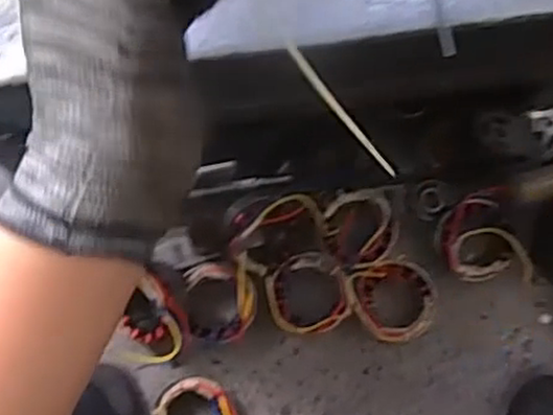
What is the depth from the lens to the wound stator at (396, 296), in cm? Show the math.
Edges: (350, 302), (434, 302)
True size across the view ≈ 9.3 cm
Apparent size = 434 - 350 = 84 px
Focal length ≈ 730 px
Depth = focal length · true size / apparent size = 730 · 9.3 / 84 = 80.8 cm
